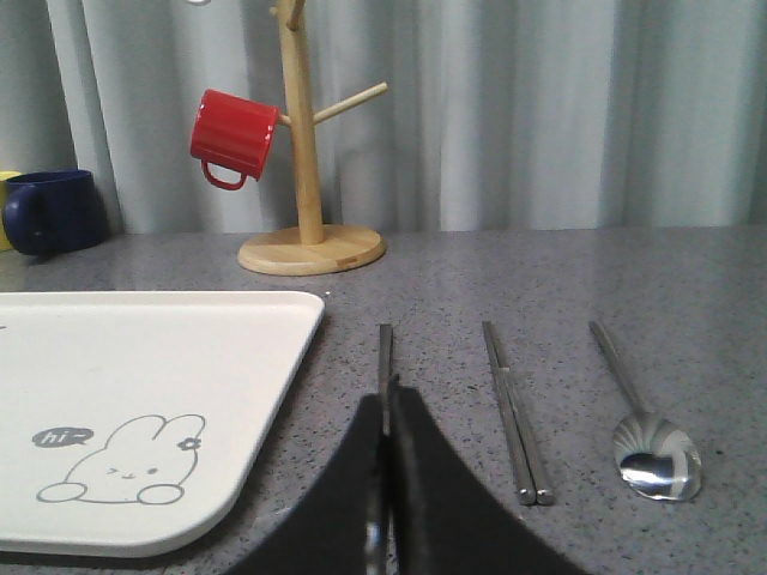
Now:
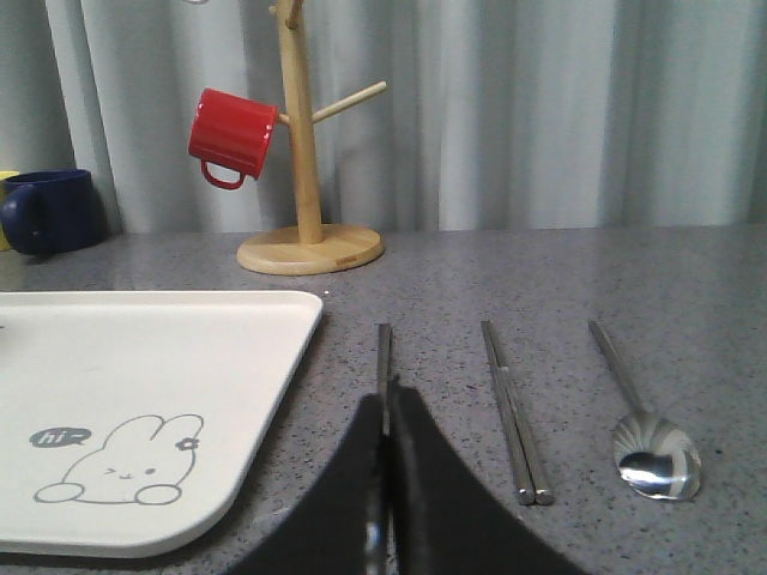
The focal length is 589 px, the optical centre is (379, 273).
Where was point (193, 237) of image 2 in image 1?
[194, 238]
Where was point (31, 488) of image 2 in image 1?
[34, 487]
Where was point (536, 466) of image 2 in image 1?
[537, 467]
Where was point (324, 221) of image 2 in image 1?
[325, 221]
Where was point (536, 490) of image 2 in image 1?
[537, 490]
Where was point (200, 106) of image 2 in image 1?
[202, 106]
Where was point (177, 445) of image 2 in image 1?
[179, 444]
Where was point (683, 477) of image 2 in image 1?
[684, 478]
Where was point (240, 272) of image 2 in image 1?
[241, 273]
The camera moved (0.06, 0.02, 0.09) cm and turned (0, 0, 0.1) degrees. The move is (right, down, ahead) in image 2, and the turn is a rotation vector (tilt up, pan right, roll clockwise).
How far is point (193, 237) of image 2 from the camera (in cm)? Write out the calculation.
Same point in image 1: (194, 238)
Lens distortion: small
Without the rotation = (194, 238) rotated by (0, 0, -0.1) degrees = (194, 238)
Parallax in x = 194 − 193 = 1 px, too small to triangulate
Depth ≈ 68.4 cm
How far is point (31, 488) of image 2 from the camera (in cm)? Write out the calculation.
Same point in image 1: (34, 487)
Lens distortion: small
Without the rotation = (34, 487) rotated by (0, 0, -0.1) degrees = (34, 488)
Parallax in x = 34 − 31 = 3 px, too small to triangulate
Depth ≈ 27.4 cm
